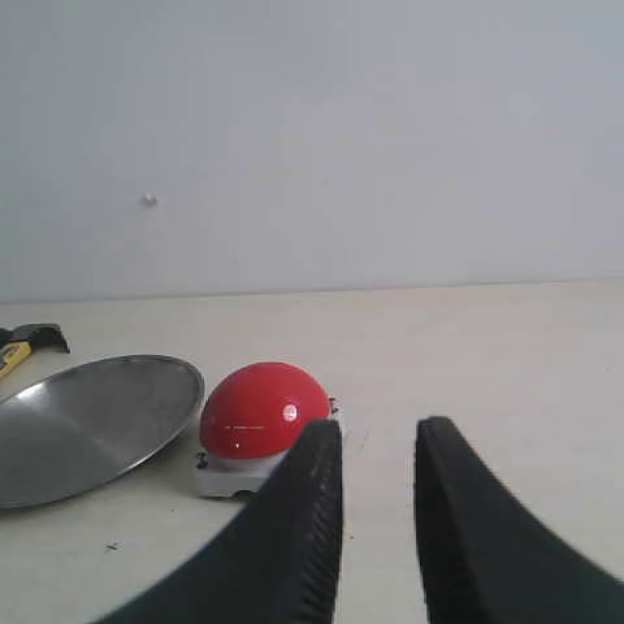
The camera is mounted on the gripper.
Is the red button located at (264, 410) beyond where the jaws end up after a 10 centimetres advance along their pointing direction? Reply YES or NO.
YES

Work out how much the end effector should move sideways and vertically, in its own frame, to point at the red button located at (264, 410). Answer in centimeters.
left by 6.9 centimetres, down by 14.5 centimetres

